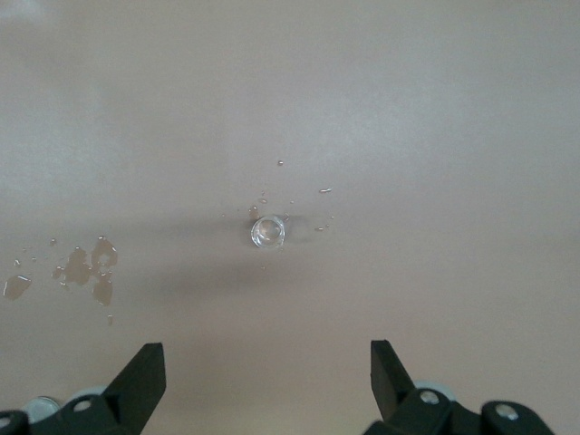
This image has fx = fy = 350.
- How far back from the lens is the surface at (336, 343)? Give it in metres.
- 0.634 meters.
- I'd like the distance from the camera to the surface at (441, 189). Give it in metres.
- 0.594 meters.
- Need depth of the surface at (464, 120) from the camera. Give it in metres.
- 0.577 meters.
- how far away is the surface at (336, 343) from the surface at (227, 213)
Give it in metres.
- 0.305 meters.
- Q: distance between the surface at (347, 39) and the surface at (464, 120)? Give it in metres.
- 0.234 meters.
